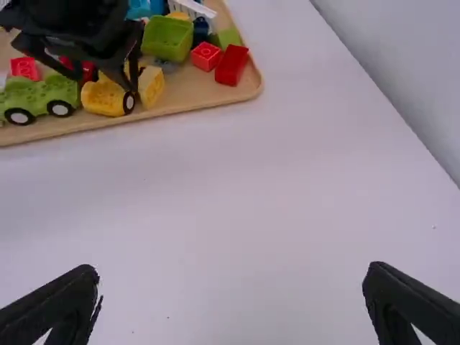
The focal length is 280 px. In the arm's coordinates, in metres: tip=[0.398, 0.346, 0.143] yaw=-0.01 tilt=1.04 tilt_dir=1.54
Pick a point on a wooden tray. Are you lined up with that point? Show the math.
Wooden tray: at (192, 89)
Spot straight below the gripper: (227, 330)
Error right in the image: about -0.050 m
Error up in the image: about 0.297 m
Image right, in the arm's axes = (cos(yaw), sin(yaw)) = (cos(-0.01), sin(-0.01)) = (1.000, -0.010)
Image up, in the arm's axes = (-sin(yaw), cos(yaw)) = (0.010, 1.000)
Move = error right * image right + error up * image up = -0.050 * (1.000, -0.010) + 0.297 * (0.010, 1.000) = (-0.047, 0.297) m
New position = tip + move = (0.398, 0.346) + (-0.047, 0.297) = (0.351, 0.643) m
Length of the move = sqrt((-0.047)^2 + 0.297^2) = 0.301 m
Lined up (within 0.02 m)? 0.301 >= 0.02, so no
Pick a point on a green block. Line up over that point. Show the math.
Green block: at (168, 36)
Spot straight below the gripper: (227, 330)
Error right in the image: about -0.086 m
Error up in the image: about 0.368 m
Image right, in the arm's axes = (cos(yaw), sin(yaw)) = (cos(-0.01), sin(-0.01)) = (1.000, -0.010)
Image up, in the arm's axes = (-sin(yaw), cos(yaw)) = (0.010, 1.000)
Move = error right * image right + error up * image up = -0.086 * (1.000, -0.010) + 0.368 * (0.010, 1.000) = (-0.082, 0.369) m
New position = tip + move = (0.398, 0.346) + (-0.082, 0.369) = (0.316, 0.715) m
Length of the move = sqrt((-0.082)^2 + 0.369^2) = 0.378 m
Lined up to begin with (within 0.02 m)? 0.378 >= 0.02, so no
